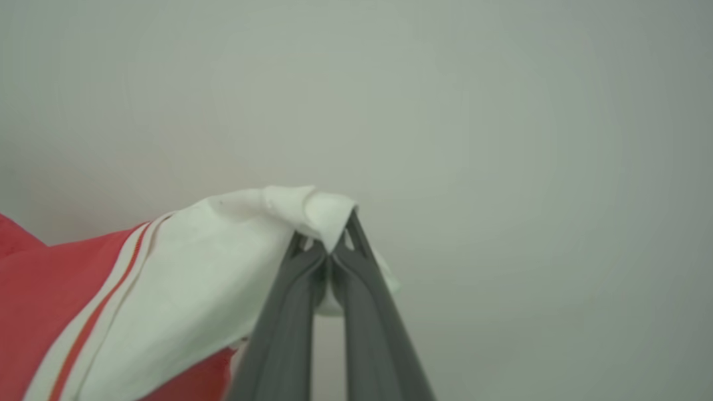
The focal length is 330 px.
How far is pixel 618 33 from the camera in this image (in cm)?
22.7

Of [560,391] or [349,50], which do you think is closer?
[349,50]

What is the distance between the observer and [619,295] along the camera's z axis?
0.915 feet

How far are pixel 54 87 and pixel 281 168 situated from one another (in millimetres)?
245

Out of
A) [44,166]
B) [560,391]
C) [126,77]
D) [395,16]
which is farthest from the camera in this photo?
[44,166]

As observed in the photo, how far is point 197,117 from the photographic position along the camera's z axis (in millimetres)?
275

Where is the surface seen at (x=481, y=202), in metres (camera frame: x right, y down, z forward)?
(0.100, 0.002, 0.270)

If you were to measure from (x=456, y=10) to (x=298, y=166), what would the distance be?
168mm

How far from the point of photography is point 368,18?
0.240 metres

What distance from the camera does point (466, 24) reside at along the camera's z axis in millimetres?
235

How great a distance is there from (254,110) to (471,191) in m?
0.191

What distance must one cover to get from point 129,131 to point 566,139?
14.66 inches

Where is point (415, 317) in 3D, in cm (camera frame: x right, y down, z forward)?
(5.4, 10.7, 30.6)

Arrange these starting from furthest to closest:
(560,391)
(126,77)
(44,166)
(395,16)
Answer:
(44,166) → (560,391) → (126,77) → (395,16)

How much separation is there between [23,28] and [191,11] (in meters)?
0.187

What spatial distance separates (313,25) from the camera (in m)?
0.245

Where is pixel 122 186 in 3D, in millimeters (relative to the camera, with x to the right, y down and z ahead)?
(-241, -15, 312)

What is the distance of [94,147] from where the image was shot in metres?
0.305

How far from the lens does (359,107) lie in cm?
25.9

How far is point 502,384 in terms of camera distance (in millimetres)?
317

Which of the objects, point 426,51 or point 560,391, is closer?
point 426,51

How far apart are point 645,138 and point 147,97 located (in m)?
0.403
